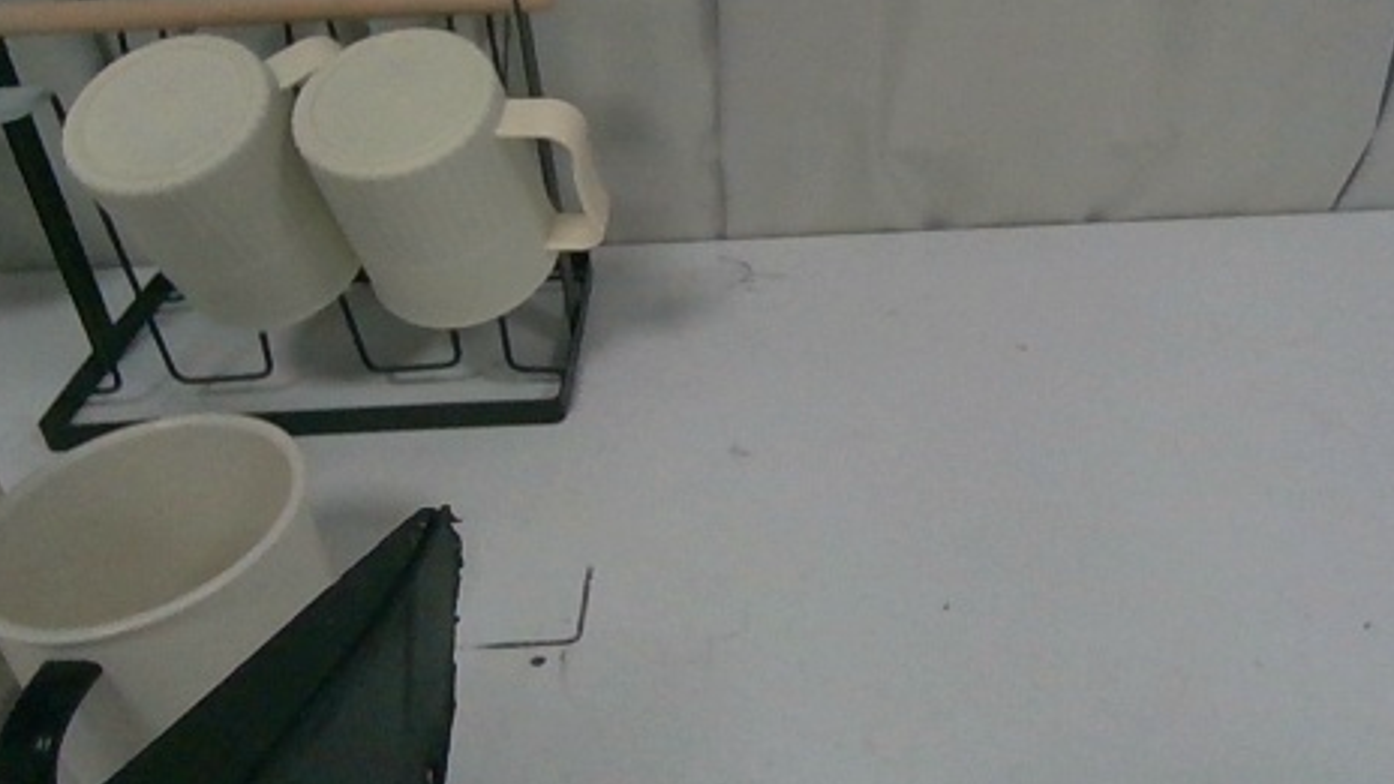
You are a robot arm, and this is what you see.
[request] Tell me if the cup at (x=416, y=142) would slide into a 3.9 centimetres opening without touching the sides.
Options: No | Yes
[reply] No
